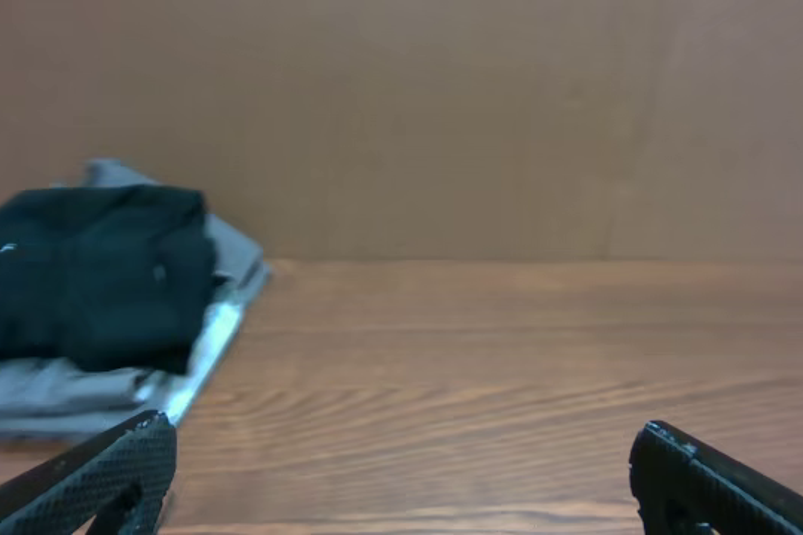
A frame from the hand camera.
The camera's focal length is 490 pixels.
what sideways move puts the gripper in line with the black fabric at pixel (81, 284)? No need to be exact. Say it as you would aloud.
left twenty-five centimetres
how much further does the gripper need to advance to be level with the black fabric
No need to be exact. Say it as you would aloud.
twenty-six centimetres
